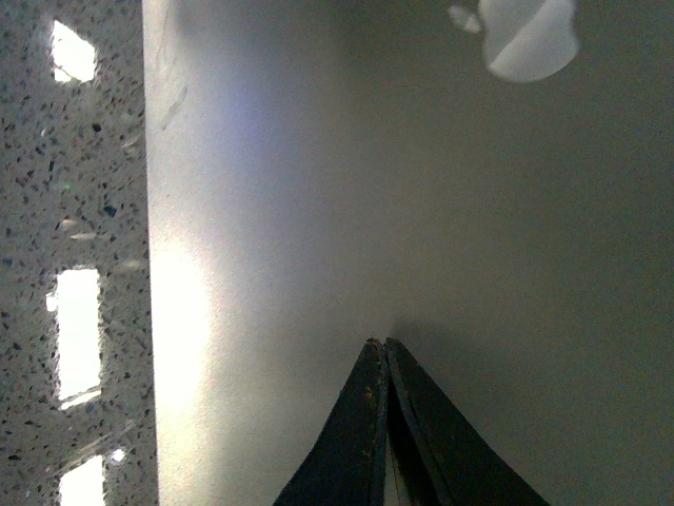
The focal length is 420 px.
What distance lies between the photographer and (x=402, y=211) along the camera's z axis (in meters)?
0.108

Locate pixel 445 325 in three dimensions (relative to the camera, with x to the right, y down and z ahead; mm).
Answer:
(28, 17, 107)

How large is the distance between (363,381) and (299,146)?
6.1cm

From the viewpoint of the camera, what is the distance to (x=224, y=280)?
108 millimetres

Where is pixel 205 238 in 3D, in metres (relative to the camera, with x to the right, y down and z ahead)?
(-0.034, -0.005, 0.109)

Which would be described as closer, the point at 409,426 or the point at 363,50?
the point at 409,426

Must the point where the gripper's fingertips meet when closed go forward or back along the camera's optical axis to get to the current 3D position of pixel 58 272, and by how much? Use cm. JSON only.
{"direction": "forward", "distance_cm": 2.1}

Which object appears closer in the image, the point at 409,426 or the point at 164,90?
the point at 409,426

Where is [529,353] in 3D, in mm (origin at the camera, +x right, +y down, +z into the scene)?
(49, 24, 107)

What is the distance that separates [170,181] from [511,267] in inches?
3.66

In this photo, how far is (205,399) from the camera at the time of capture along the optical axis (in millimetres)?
107

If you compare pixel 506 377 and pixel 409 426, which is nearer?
pixel 409 426

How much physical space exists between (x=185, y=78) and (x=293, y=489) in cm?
10.4

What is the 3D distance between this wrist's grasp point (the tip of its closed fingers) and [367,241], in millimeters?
28

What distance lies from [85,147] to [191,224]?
4.4 cm

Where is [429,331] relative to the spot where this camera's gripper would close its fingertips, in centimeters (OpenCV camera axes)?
(1.5, -0.4, 0.6)

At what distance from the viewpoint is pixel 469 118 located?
0.357 ft

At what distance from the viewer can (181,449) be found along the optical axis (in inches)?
4.26

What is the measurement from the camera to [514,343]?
0.350 ft

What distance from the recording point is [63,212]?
122 millimetres

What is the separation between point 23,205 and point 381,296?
10.9 centimetres

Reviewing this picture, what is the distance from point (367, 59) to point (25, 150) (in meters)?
0.104

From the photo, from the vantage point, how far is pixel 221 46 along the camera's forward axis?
4.39 inches

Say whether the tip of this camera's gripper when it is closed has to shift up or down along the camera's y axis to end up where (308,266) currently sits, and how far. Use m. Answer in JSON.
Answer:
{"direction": "up", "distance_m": 0.021}

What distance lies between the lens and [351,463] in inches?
2.45
